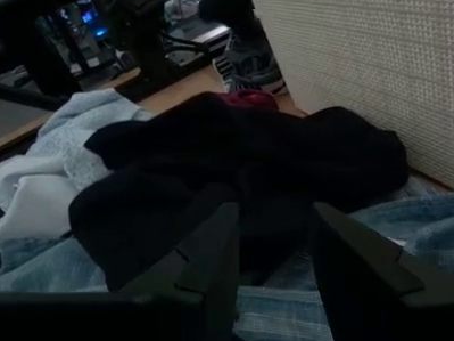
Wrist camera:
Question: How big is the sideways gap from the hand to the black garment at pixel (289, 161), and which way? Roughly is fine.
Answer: right by 19 mm

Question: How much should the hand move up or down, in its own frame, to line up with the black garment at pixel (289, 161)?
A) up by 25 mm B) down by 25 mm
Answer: B) down by 25 mm

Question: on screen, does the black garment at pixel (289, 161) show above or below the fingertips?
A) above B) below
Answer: A) above

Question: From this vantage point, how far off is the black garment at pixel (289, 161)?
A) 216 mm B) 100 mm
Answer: A) 216 mm

